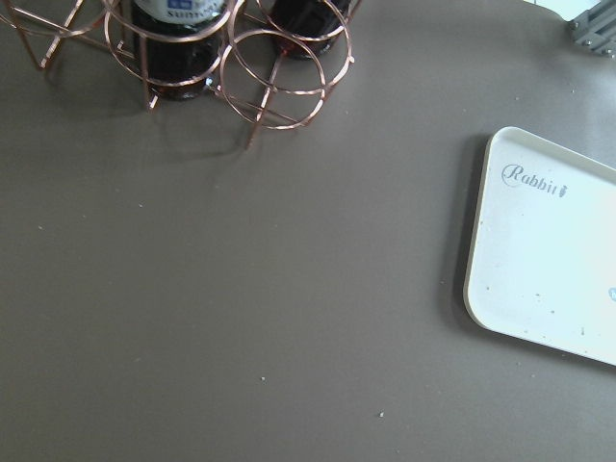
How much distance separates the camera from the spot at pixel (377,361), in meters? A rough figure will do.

0.40 meters

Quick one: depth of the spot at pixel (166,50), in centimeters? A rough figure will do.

32 centimeters

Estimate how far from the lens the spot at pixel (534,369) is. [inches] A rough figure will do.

18 inches

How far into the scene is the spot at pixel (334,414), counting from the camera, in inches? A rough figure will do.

15 inches

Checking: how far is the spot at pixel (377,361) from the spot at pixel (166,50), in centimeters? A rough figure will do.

31 centimeters

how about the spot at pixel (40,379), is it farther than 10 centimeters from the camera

yes

